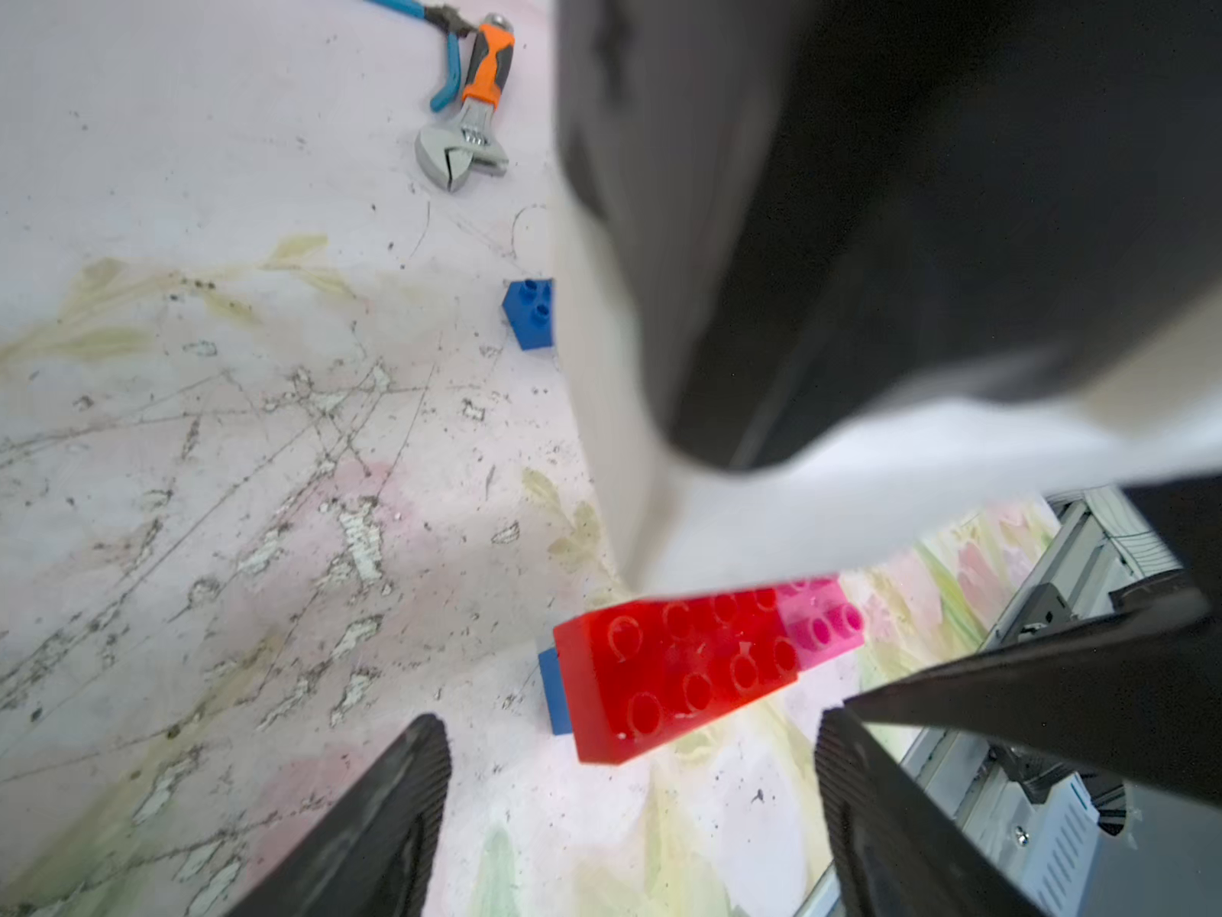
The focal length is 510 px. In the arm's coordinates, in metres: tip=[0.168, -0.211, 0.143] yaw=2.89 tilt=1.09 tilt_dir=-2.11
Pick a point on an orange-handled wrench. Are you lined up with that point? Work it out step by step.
Orange-handled wrench: pixel (471, 135)
Spot straight below the gripper: (463, 759)
Offset right in the picture ≈ -0.053 m
Offset up in the picture ≈ 0.327 m
Picture right, in the arm's axes = (cos(yaw), sin(yaw)) = (cos(2.89), sin(2.89)) = (-0.969, 0.249)
Picture up, in the arm's axes = (-sin(yaw), cos(yaw)) = (-0.249, -0.969)
Move = offset right * picture right + offset up * picture up = -0.053 * (-0.969, 0.249) + 0.327 * (-0.249, -0.969) = (-0.030, -0.330) m
Target = tip + move = (0.168, -0.211) + (-0.030, -0.330) = (0.138, -0.541) m
Length of the move = sqrt((-0.030)^2 + (-0.330)^2) = 0.331 m
Lined up (within 0.02 m)? 0.331 >= 0.02, so no
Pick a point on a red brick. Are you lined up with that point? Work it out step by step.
Red brick: pixel (673, 674)
Spot straight below the gripper: (463, 759)
Offset right in the picture ≈ 0.024 m
Offset up in the picture ≈ 0.014 m
Picture right, in the arm's axes = (cos(yaw), sin(yaw)) = (cos(2.89), sin(2.89)) = (-0.969, 0.249)
Picture up, in the arm's axes = (-sin(yaw), cos(yaw)) = (-0.249, -0.969)
Move = offset right * picture right + offset up * picture up = 0.024 * (-0.969, 0.249) + 0.014 * (-0.249, -0.969) = (-0.027, -0.008) m
Target = tip + move = (0.168, -0.211) + (-0.027, -0.008) = (0.141, -0.219) m
Length of the move = sqrt((-0.027)^2 + (-0.008)^2) = 0.028 m
Lined up (within 0.02 m)? 0.028 >= 0.02, so no
